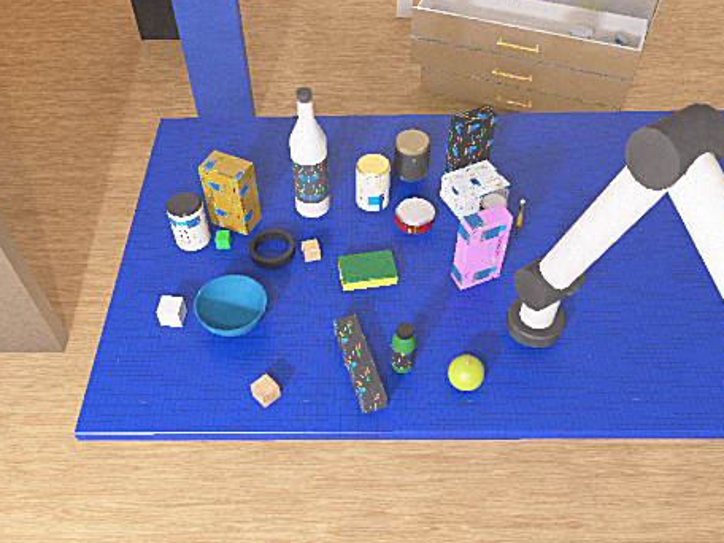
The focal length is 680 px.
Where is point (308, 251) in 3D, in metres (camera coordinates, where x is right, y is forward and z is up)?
(-0.112, 1.435, 0.041)

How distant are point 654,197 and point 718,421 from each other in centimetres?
51.0

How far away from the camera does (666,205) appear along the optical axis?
61.71 inches

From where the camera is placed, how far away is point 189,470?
78.35 inches

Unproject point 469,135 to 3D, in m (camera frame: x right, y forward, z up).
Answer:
(0.229, 1.497, 0.291)

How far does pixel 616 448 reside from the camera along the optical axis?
204.3 cm

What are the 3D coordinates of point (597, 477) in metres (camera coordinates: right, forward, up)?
(0.686, 1.983, -0.599)

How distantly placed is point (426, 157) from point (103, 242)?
1534 millimetres

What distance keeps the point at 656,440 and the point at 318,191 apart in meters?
1.323

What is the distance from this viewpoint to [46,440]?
6.735 ft

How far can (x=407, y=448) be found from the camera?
6.695 feet

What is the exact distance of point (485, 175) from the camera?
5.046 ft

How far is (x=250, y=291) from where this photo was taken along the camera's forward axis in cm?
136.8

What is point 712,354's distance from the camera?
130.3cm

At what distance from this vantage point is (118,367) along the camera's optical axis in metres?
1.282

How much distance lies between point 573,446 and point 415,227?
3.223ft
